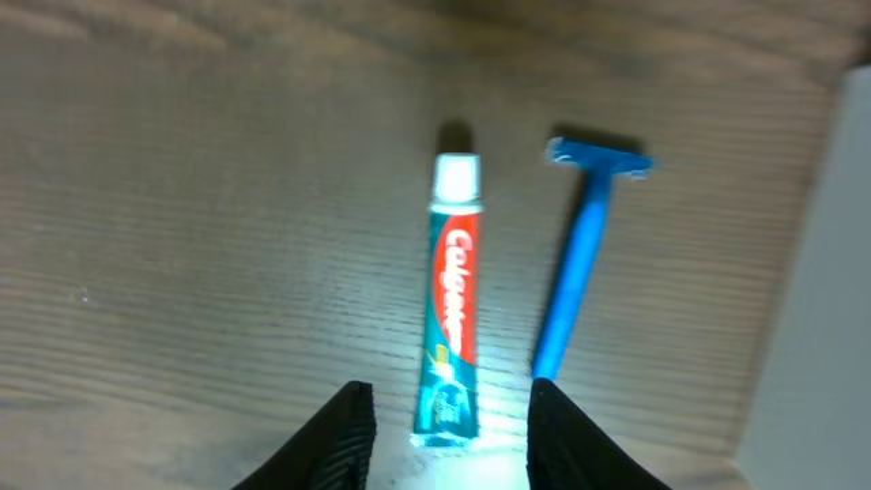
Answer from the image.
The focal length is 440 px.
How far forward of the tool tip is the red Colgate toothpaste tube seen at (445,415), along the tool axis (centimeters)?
8.4 cm.

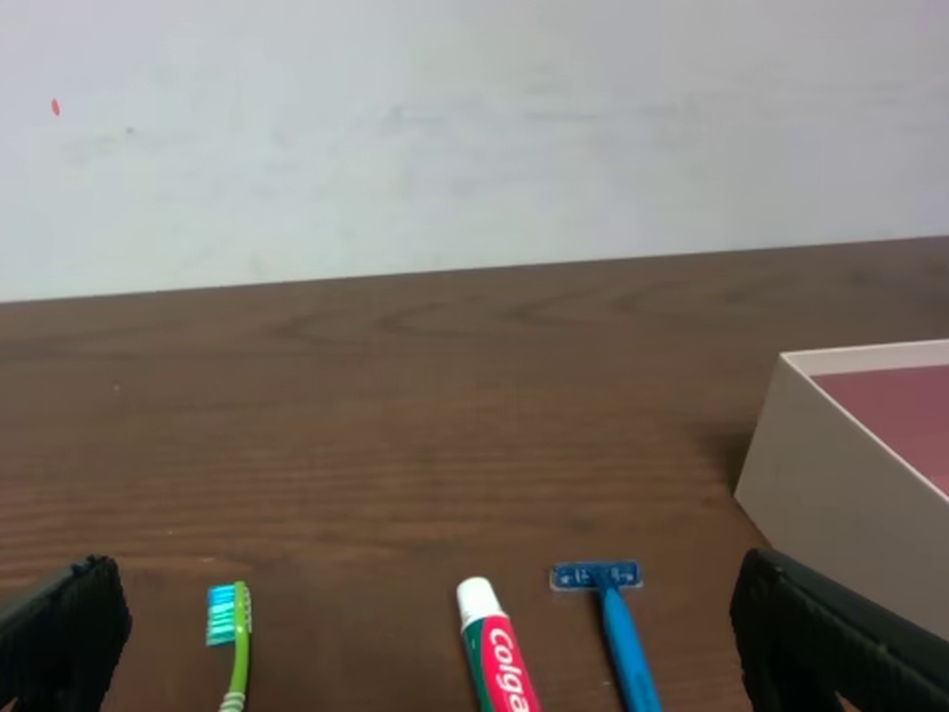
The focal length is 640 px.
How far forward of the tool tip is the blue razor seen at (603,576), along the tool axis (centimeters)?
14.8 cm.

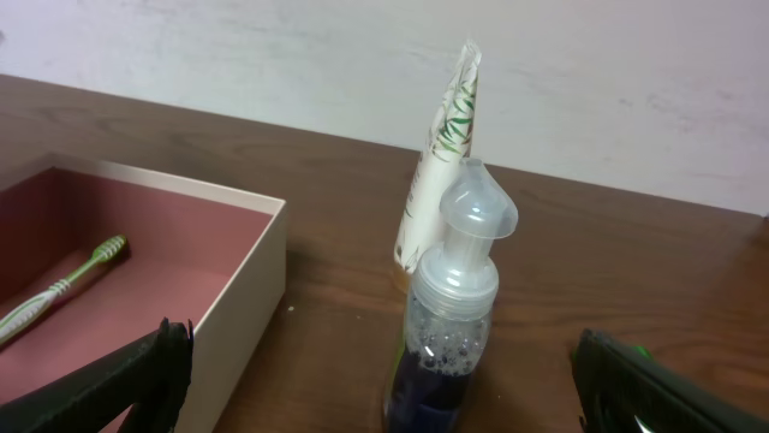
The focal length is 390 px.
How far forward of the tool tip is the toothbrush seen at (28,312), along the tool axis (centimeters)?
13.4 cm.

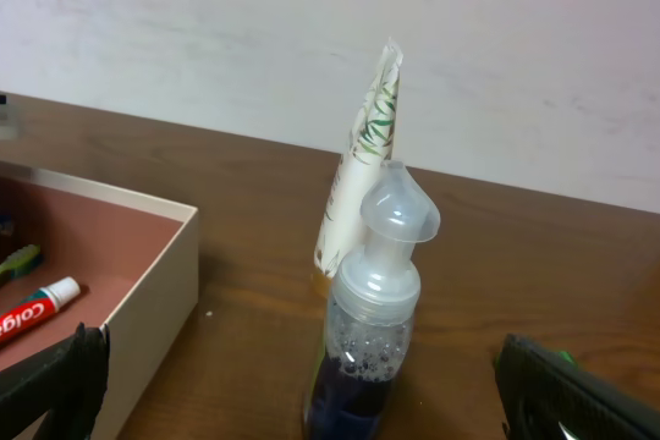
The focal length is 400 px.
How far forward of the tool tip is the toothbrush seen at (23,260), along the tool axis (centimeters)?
19.0 cm.

